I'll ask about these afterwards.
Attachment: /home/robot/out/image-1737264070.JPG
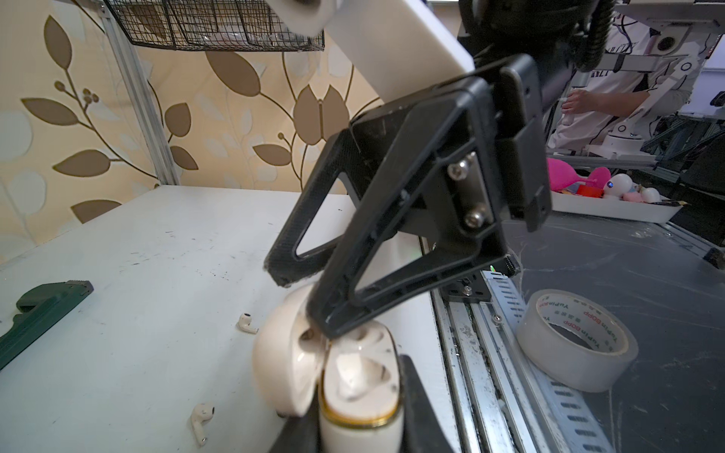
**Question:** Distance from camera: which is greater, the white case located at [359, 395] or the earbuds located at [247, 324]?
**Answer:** earbuds

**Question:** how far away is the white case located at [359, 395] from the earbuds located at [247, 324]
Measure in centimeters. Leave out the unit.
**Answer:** 30.9

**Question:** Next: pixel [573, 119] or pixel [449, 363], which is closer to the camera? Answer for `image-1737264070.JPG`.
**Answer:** pixel [449, 363]

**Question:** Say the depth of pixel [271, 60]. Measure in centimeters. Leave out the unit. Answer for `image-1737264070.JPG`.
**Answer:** 61.6

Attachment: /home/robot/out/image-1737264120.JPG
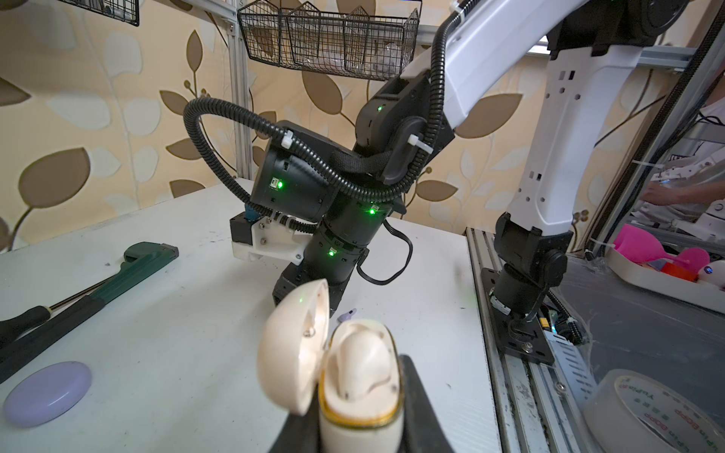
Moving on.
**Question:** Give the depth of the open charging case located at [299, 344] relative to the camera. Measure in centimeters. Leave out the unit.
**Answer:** 6.9

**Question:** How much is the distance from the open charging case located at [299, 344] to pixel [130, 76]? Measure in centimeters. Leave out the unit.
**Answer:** 69.7

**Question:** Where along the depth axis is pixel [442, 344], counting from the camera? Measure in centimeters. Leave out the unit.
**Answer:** 34.1

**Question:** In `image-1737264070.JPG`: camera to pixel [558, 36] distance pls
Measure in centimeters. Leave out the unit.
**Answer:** 12.6

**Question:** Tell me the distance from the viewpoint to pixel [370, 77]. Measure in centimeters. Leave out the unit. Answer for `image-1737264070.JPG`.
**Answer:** 13.0

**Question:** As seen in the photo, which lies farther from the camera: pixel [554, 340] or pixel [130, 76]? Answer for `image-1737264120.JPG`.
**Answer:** pixel [130, 76]

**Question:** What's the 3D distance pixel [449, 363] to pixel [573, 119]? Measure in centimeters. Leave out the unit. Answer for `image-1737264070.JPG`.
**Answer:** 117.6

